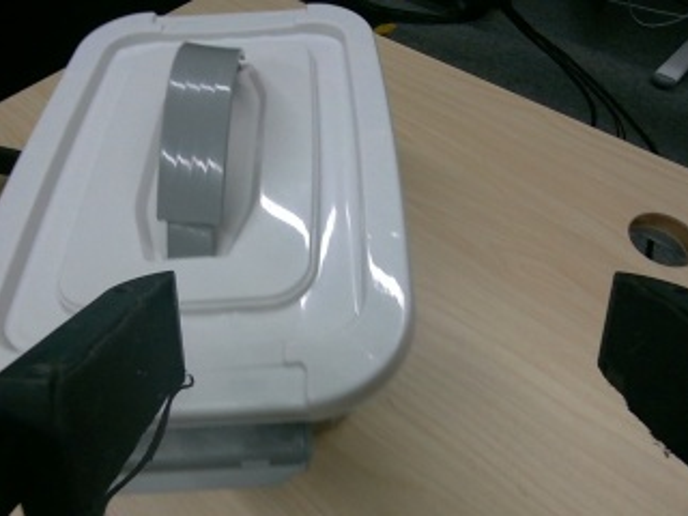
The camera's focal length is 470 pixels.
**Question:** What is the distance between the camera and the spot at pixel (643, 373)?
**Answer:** 8 centimetres

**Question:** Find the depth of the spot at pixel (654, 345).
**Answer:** 8 centimetres

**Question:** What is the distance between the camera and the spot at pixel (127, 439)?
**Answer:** 7 centimetres

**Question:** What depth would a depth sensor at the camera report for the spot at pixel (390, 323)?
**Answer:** 17 centimetres

